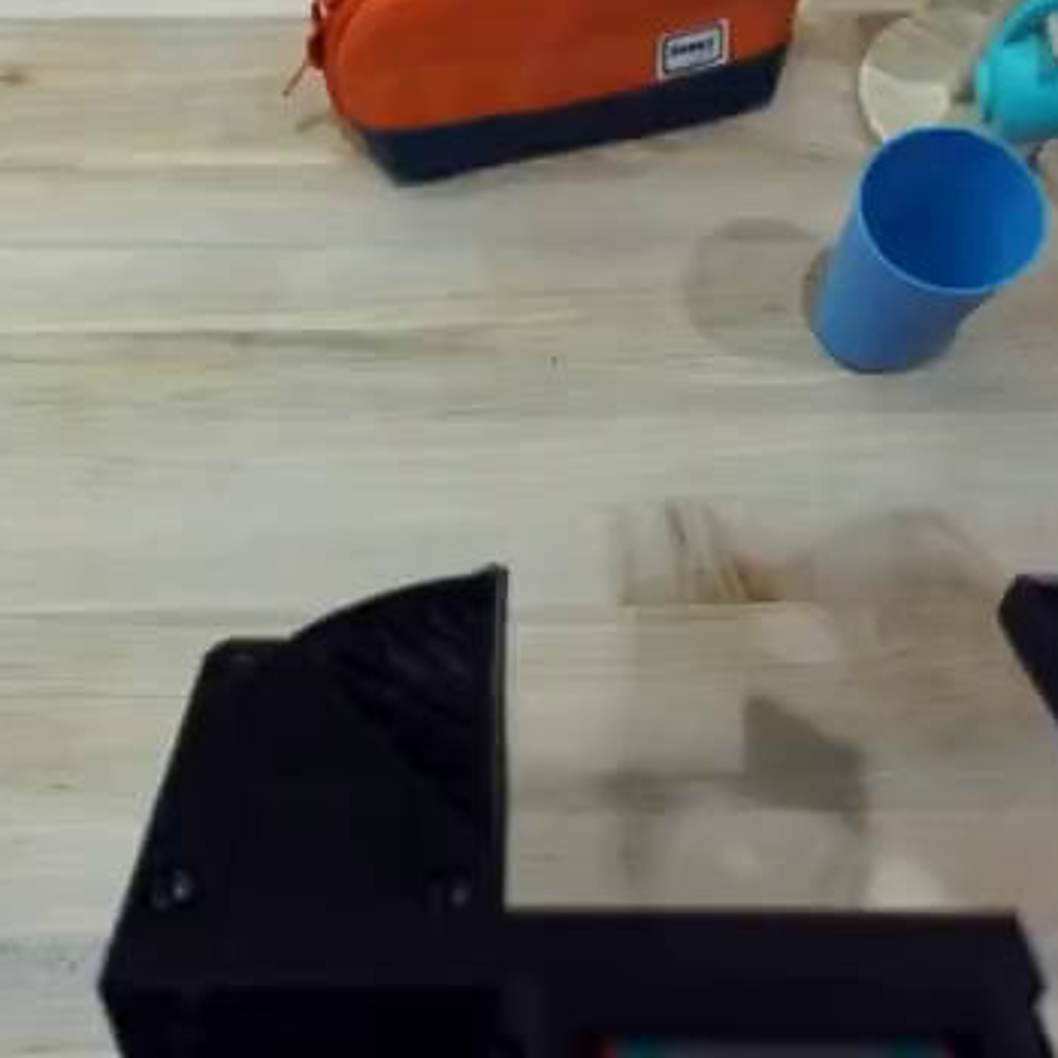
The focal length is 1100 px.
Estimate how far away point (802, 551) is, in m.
0.507
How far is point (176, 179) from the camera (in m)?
0.562
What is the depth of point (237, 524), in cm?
51.1
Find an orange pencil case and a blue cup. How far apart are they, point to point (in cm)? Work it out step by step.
Orange pencil case: at (497, 64), depth ~ 50.5 cm
Blue cup: at (938, 243), depth ~ 50.0 cm
Difference in the image plane ~ 21.7 cm
Depth difference = 50.5 - 50.0 = 0.5 cm
Distance = sqrt(difference in the image plane**2 + depth difference**2) = sqrt(21.7**2 + 0.5**2) = 21.7 cm
